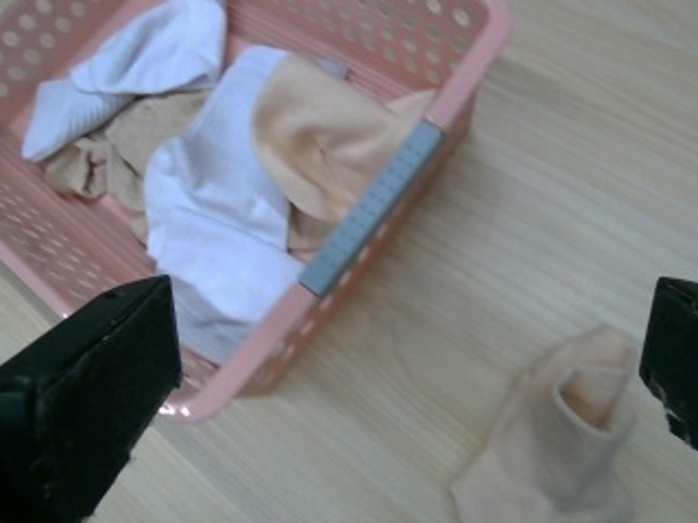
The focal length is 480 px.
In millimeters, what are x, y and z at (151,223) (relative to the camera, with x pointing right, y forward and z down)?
(-110, 269, -21)

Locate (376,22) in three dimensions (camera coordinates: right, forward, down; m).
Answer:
(0.015, 0.251, -0.127)

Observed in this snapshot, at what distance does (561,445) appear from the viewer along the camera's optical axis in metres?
0.214

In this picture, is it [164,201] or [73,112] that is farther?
[73,112]

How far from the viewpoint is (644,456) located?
0.207 meters

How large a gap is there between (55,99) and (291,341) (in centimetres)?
23.6

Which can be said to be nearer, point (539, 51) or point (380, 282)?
point (380, 282)

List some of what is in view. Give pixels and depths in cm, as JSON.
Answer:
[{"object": "pink perforated basket", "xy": [3, 234], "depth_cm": 21.1}]

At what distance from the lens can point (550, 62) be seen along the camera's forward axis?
27.2cm

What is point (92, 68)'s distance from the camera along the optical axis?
295mm

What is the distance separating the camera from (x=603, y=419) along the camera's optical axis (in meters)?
0.215

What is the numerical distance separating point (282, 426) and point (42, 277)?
0.127 metres

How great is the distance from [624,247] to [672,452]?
97 mm

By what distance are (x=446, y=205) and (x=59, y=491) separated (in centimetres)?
22.6

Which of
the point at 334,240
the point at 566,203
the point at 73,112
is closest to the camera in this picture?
the point at 334,240

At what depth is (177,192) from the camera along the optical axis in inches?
10.40

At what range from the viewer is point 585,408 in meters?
0.217

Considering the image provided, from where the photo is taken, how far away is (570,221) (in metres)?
0.243
